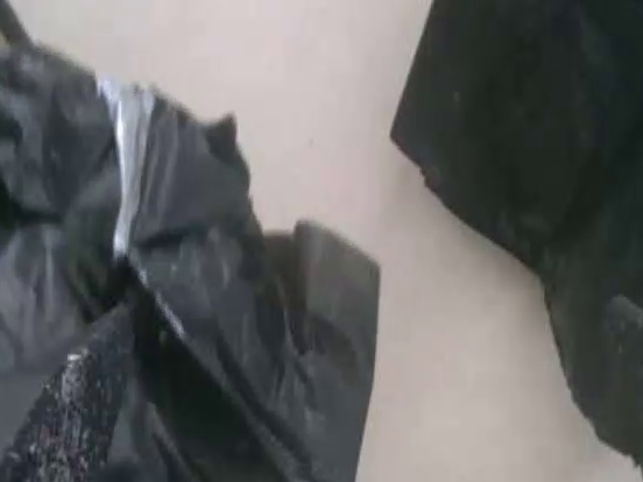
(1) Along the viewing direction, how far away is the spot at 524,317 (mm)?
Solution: about 466 millimeters
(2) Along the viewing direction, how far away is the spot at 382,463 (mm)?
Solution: about 588 millimeters
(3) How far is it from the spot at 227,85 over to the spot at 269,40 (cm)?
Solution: about 8 centimeters
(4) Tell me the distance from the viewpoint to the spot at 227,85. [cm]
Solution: about 69 centimeters
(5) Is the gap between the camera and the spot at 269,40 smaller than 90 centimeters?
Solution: yes
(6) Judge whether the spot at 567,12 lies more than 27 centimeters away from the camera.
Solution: yes
